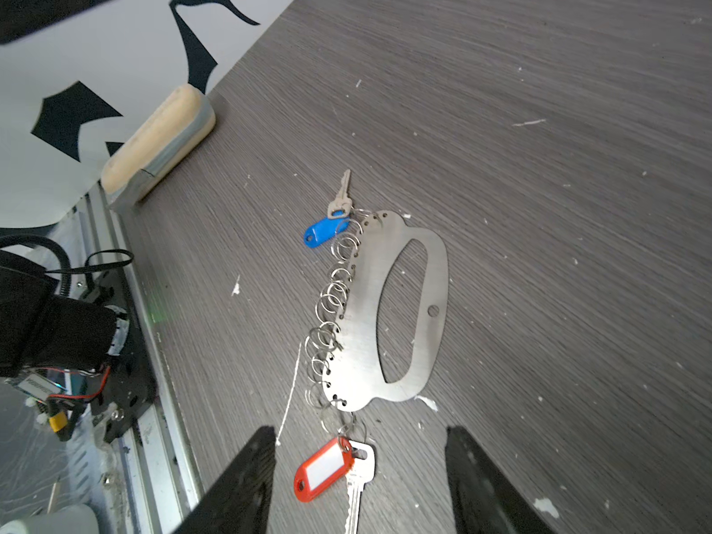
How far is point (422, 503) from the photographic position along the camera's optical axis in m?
0.17

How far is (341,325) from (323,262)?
0.193 feet

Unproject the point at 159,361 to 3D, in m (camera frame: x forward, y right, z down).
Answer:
(0.303, -0.197, 0.089)

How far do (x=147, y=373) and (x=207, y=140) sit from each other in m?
0.29

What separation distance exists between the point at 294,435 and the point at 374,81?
1.083 feet

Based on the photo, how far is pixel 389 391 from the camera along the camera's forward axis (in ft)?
0.67

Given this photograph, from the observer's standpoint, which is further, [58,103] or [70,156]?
[70,156]

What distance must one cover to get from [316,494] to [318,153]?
0.28m

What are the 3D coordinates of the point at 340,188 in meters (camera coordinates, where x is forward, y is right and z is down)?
(0.291, -0.016, -0.071)

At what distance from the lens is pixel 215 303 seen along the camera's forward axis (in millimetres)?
302

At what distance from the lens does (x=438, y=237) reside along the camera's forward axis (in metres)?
0.23

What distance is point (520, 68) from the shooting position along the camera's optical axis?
0.843 feet

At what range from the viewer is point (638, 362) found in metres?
0.16

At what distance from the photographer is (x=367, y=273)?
24.4 centimetres

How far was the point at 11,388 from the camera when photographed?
386 mm

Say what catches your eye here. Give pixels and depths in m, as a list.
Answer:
- red-tagged key [324, 466]: 0.201 m

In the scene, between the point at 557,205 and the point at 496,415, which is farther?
the point at 557,205

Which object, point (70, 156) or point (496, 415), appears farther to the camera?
point (70, 156)
